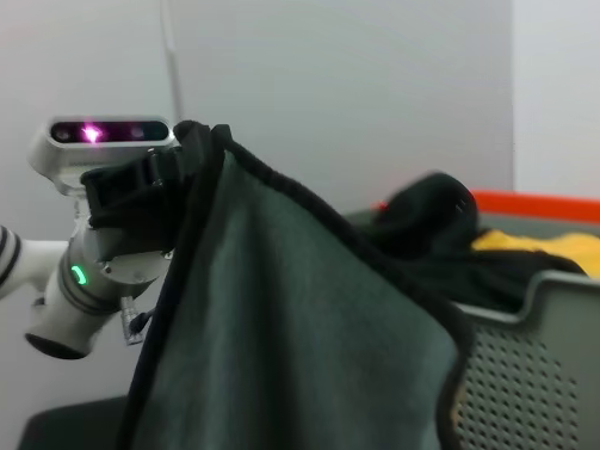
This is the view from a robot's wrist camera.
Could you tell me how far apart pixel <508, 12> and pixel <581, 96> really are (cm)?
13.9 cm
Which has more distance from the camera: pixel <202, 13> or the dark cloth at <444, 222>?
pixel <202, 13>
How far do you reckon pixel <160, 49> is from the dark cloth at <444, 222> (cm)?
34.6 cm
